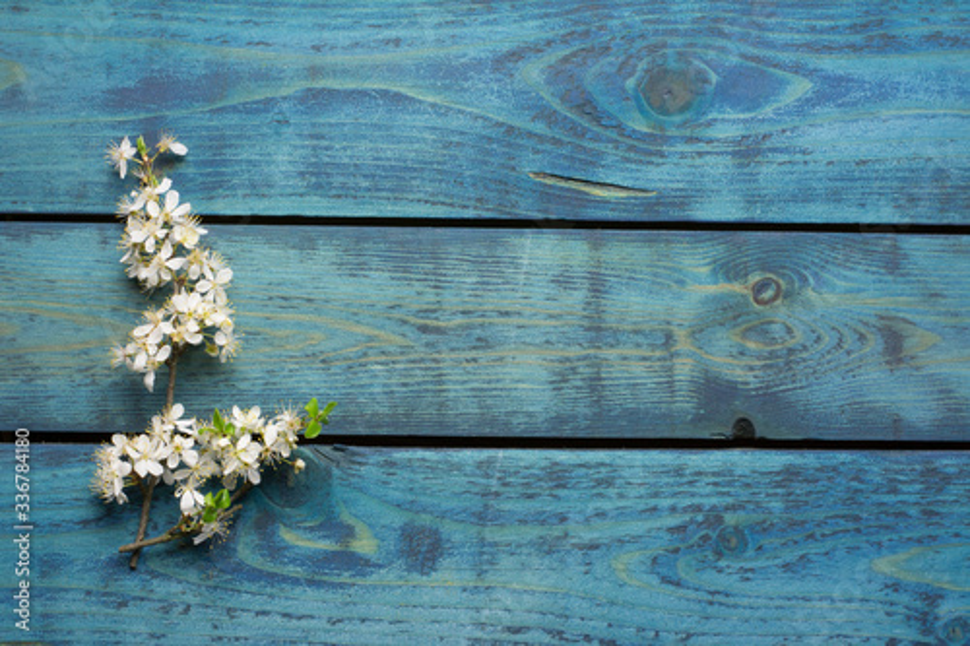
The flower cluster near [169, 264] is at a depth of 0.56 m.
